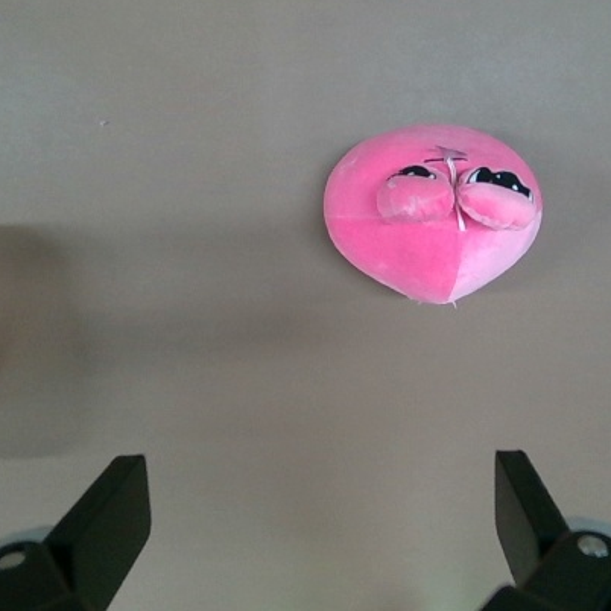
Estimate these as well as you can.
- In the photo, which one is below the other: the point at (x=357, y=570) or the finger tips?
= the point at (x=357, y=570)
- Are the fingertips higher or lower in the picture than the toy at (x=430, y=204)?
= lower
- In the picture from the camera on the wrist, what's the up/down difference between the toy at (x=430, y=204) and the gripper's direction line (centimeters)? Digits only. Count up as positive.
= 6.2
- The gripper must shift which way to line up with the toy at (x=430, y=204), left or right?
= right
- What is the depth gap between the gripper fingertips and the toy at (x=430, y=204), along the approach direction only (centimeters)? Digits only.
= 23.2
